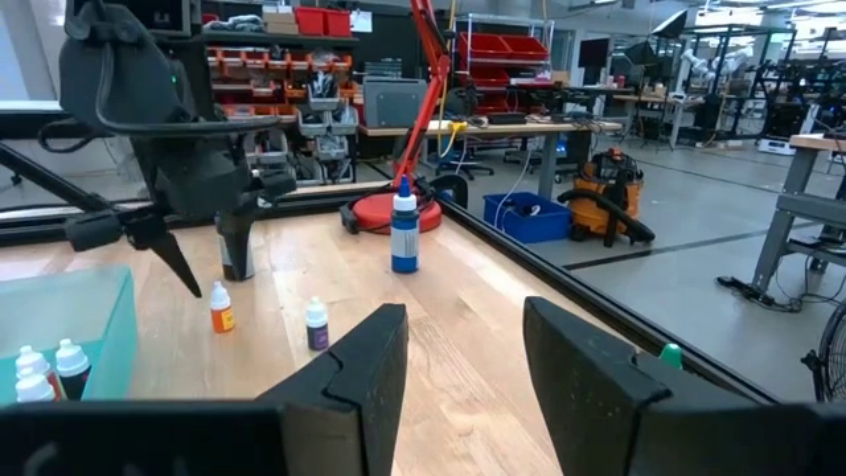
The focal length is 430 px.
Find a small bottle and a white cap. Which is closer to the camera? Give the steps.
Small bottle: pixel (221, 303), depth ≈ 40.1 cm
White cap: pixel (72, 361), depth ≈ 30.6 cm
Compare the depths: 30.6 < 40.1
Answer: white cap
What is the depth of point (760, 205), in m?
3.826
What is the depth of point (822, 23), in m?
4.527
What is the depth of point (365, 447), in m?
0.062
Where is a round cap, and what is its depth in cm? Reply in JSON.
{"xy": [31, 361], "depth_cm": 22.7}
